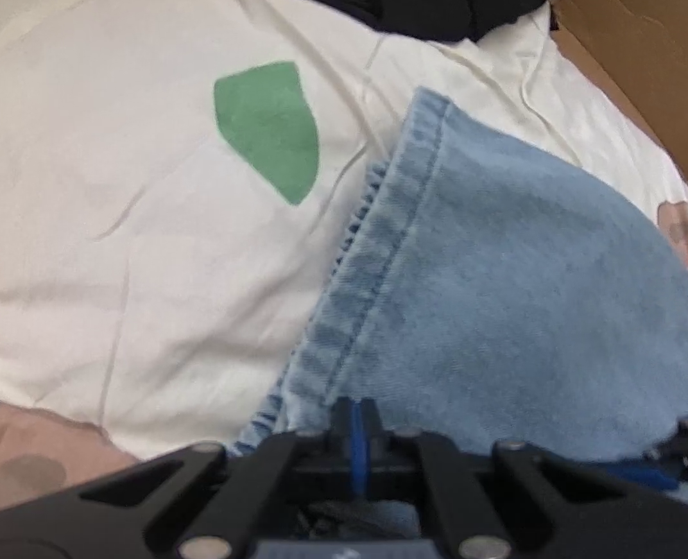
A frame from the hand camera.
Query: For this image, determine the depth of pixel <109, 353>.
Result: Approximately 0.149 m.
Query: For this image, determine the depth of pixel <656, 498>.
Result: Approximately 0.061 m.
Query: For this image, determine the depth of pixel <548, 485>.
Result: Approximately 0.072 m.
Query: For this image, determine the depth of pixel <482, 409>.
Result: Approximately 0.174 m.
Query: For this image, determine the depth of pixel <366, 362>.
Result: Approximately 0.161 m.
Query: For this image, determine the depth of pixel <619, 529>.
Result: Approximately 0.055 m.
